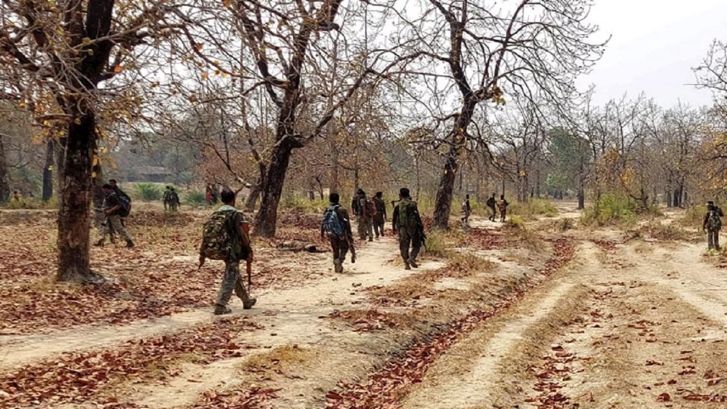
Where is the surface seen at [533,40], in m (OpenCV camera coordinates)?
(5.47, -5.31, 19.09)

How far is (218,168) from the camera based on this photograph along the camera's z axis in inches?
1523

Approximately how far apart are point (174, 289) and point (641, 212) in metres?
31.7

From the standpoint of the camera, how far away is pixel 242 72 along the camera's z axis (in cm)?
777

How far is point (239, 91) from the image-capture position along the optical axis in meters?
9.67

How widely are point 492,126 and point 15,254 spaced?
13958 mm

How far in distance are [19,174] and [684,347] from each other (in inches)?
2294

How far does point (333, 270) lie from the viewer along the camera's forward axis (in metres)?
13.9

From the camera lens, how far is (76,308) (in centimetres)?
838

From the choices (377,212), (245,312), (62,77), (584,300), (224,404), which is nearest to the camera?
(224,404)

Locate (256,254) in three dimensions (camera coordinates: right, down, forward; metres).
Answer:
(-2.90, 1.36, 16.00)

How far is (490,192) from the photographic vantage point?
251ft

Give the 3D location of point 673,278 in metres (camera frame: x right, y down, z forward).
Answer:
(7.77, 1.86, 14.83)

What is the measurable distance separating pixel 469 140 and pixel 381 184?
16017 millimetres

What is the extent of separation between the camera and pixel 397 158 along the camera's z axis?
37938mm

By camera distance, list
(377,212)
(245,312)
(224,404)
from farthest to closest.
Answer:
(377,212)
(245,312)
(224,404)

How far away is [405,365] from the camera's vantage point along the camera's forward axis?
7215 mm

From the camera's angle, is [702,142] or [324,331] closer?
[324,331]

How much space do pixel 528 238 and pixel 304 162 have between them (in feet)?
35.9

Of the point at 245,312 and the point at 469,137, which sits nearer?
the point at 245,312

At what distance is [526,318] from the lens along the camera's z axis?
30.5ft

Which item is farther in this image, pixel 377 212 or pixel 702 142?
pixel 702 142

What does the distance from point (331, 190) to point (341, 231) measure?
1011 centimetres
